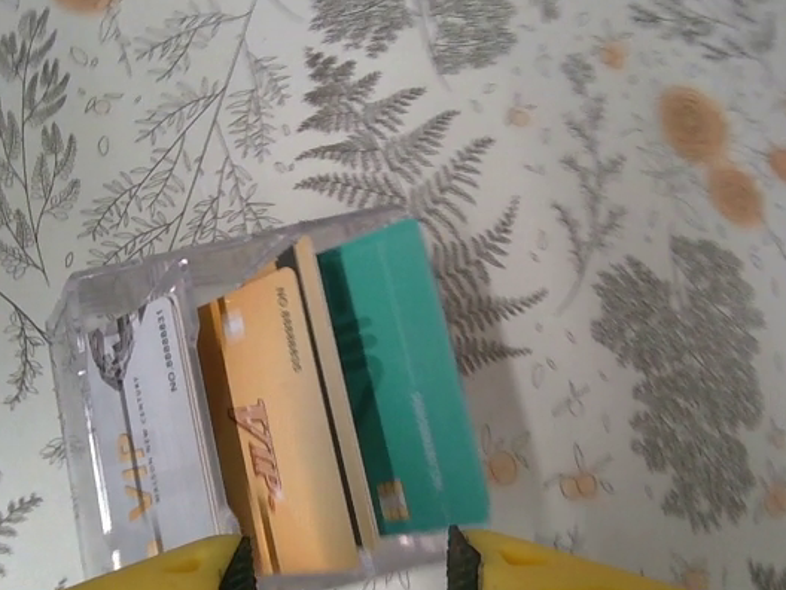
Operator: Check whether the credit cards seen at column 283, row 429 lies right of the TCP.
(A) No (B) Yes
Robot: A
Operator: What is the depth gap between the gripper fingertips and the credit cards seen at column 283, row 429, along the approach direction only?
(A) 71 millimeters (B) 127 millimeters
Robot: A
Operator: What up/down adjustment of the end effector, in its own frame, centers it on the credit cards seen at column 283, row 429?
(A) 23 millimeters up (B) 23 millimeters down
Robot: B
